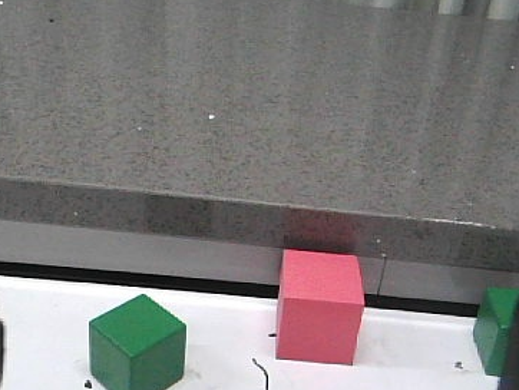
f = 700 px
Is the green cube at (135, 339) less than 20 cm wide? (Y/N) Y
In the picture, would the green cube at (135, 339) be moved right or left to get to the pink-red cube at (320, 298)? Right
Is the pink-red cube at (320, 298) under 3 cm wide? (Y/N) N
